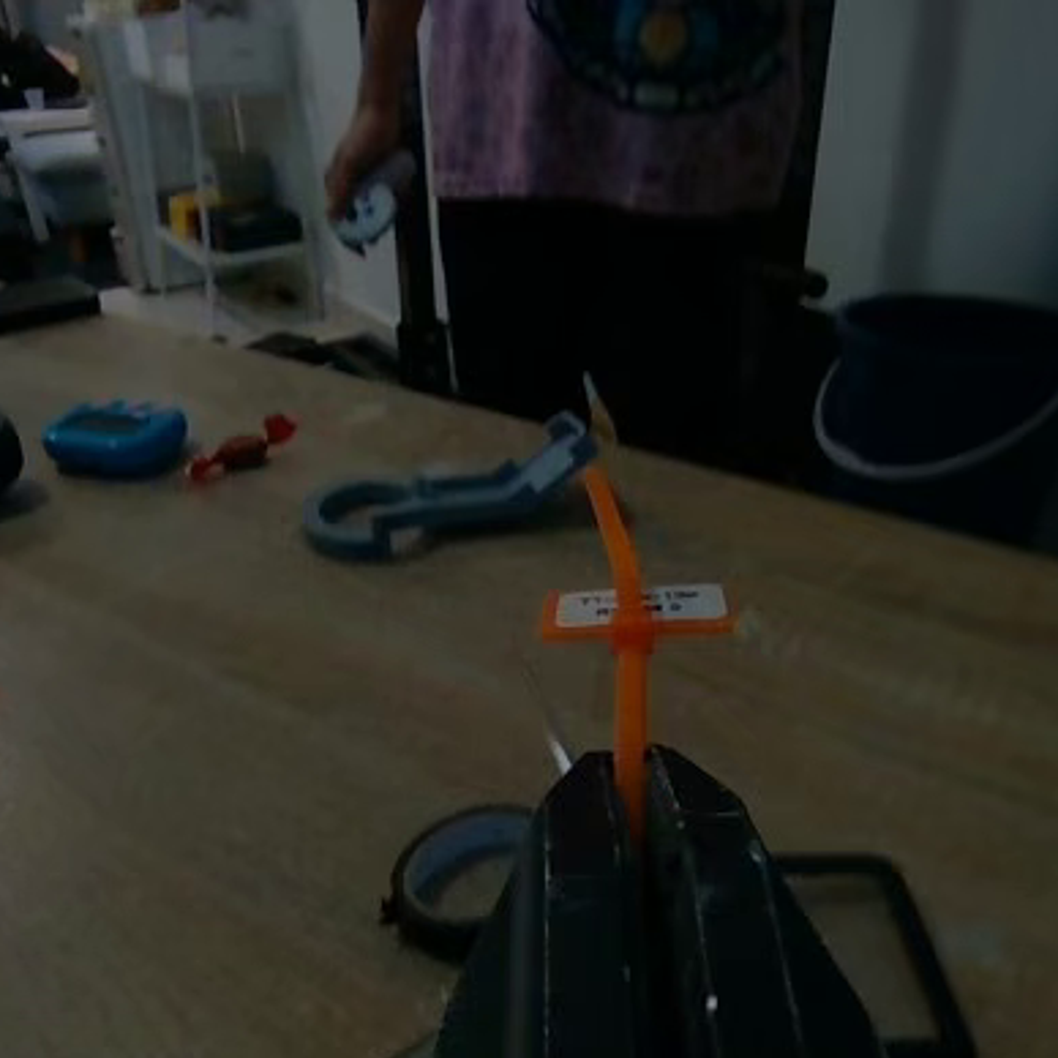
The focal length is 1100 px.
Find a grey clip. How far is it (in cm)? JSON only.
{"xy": [445, 503], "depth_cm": 51.3}
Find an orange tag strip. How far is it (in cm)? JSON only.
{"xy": [631, 680], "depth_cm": 12.5}
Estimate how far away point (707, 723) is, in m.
0.39
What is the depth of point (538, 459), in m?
0.54
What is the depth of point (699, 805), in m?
0.09
